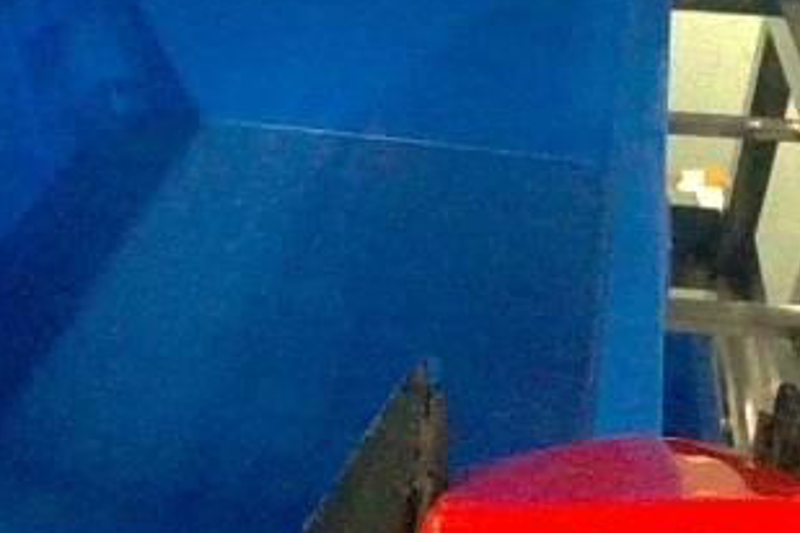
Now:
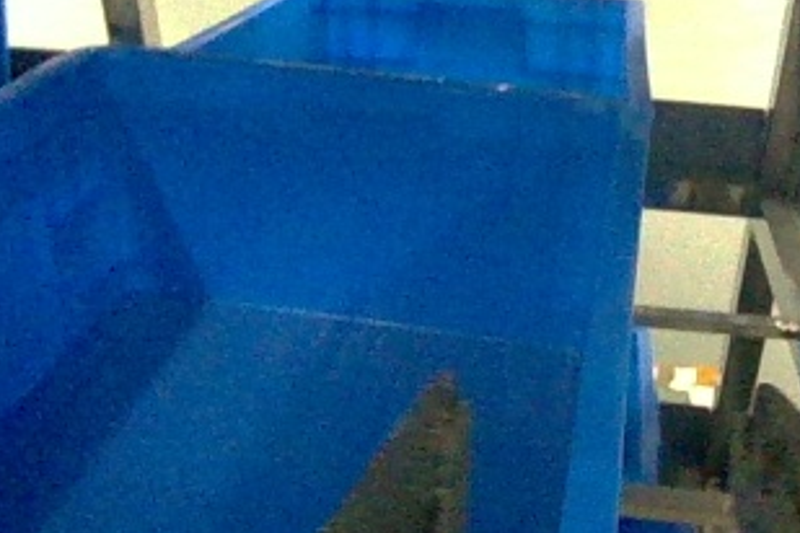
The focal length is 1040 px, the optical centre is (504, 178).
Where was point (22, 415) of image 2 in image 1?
[12, 246]
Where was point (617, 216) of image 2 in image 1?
[641, 18]
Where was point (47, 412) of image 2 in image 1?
[39, 243]
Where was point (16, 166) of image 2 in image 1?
out of view
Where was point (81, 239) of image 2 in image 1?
[57, 58]
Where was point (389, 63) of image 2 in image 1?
out of view
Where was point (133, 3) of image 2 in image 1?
out of view
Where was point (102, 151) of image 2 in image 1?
out of view
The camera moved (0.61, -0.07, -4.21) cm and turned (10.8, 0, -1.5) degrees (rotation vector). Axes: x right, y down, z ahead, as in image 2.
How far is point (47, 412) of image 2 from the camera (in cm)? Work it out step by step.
In image 1: (39, 243)
Lens distortion: small
With the camera's turn undone = (39, 243) rotated by (-10.8, 0, 1.5) degrees = (21, 432)
Disparity in x = 21 - 47 = -26 px
Pixels from centre = 21 - 504 = -483 px
Depth = (focal length · move right - pixels from centre · move ahead) / disparity = (1040 · 0.61 - (-483) · (-4.21)) / (-26) = (634.4 - 2033.43) / (-26) = -1399.03 / (-26) = 53.8 cm
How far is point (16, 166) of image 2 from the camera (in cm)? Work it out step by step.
In image 1: out of view, so can't triangulate
Depth ≈ 52.2 cm
